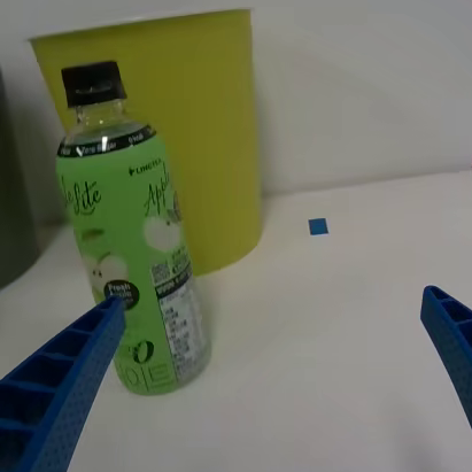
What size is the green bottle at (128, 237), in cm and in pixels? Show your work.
Actual size ≈ 20.5 cm
Endpoints: (87, 66), (166, 391)
Size in the image = √((166 − 87)² + (391 − 66)²) = 334 px
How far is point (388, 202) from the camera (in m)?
0.524
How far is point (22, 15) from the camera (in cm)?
50.6
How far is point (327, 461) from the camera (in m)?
0.233
